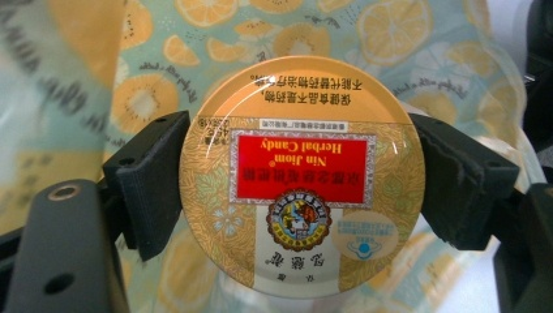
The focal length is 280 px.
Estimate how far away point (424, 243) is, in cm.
18.4
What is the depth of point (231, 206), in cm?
8.2
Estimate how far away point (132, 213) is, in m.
0.07
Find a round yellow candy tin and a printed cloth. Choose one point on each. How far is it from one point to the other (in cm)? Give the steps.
Round yellow candy tin: pixel (301, 179), depth ≈ 8.1 cm
Printed cloth: pixel (419, 42), depth ≈ 20.0 cm
Difference in the image plane ≈ 12.9 cm
Depth difference = 20.0 - 8.1 = 11.9 cm
Total distance = √(difference in the image plane² + depth difference²) = √(12.9² + 11.9²) = 17.6 cm
